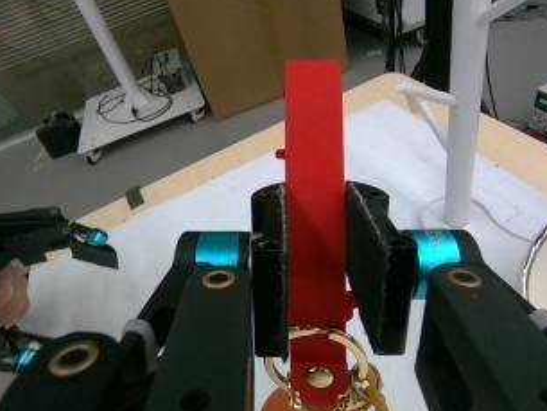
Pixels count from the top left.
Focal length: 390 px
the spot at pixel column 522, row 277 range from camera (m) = 0.2
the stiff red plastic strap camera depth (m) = 0.1
